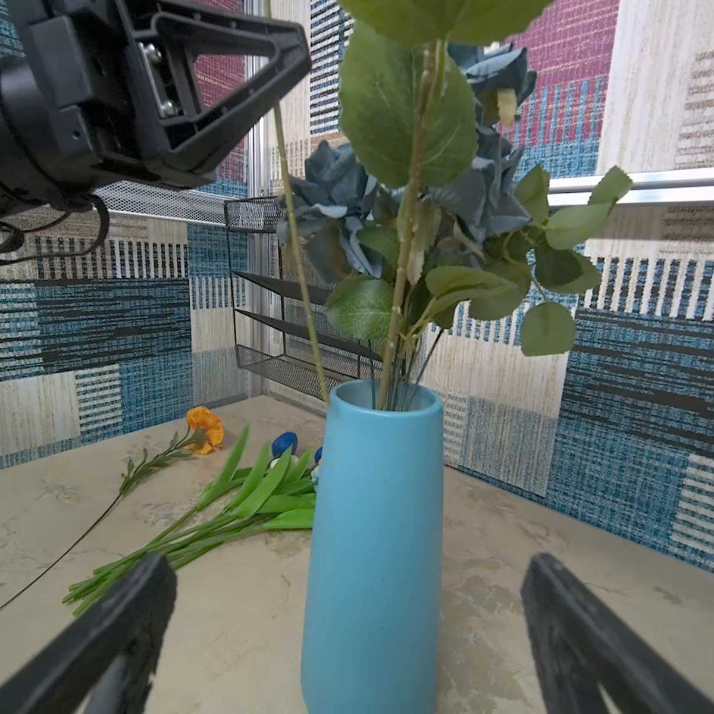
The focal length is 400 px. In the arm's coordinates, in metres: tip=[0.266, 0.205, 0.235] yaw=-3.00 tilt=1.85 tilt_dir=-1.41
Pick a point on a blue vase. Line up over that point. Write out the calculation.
Blue vase: at (369, 665)
Spot straight below the gripper: below the image
Gap right in the image ~ 0.022 m
Gap up in the image ~ 0.124 m
Image right, in the arm's axes = (cos(yaw), sin(yaw)) = (cos(-3.00), sin(-3.00)) = (-0.990, -0.141)
Image up, in the arm's axes = (-sin(yaw), cos(yaw)) = (0.141, -0.990)
Move = gap right * image right + gap up * image up = 0.022 * (-0.990, -0.141) + 0.124 * (0.141, -0.990) = (-0.004, -0.126) m
New position = tip + move = (0.266, 0.205) + (-0.004, -0.126) = (0.262, 0.079) m
Distance to move = sqrt((-0.004)**2 + (-0.126)**2) = 0.126 m
Lined up to begin with (within 0.02 m)? 0.126 >= 0.02, so no
